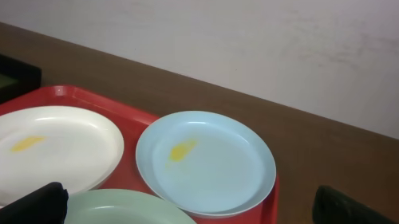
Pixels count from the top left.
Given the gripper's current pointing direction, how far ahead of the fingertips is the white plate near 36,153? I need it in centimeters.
19.8
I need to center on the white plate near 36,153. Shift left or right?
left
